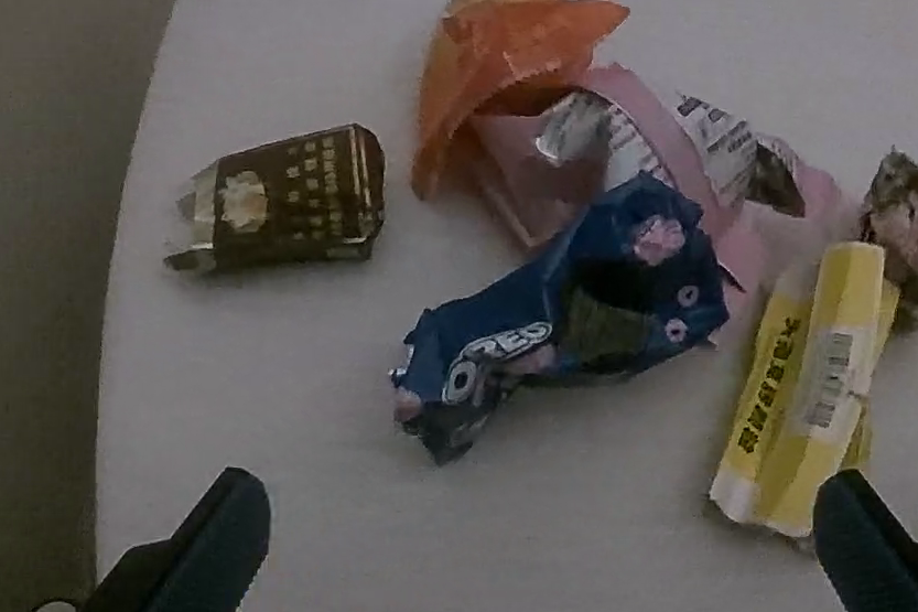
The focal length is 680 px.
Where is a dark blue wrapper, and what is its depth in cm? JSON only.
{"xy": [565, 321], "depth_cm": 20.3}
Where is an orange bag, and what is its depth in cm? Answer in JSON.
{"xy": [499, 67], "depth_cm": 22.4}
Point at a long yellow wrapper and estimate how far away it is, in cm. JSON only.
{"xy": [808, 398], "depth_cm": 23.3}
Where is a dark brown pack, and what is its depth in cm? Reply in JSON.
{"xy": [279, 200], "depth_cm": 24.5}
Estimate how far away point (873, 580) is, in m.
0.083
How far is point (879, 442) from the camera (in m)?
0.268
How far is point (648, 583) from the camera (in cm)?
23.0
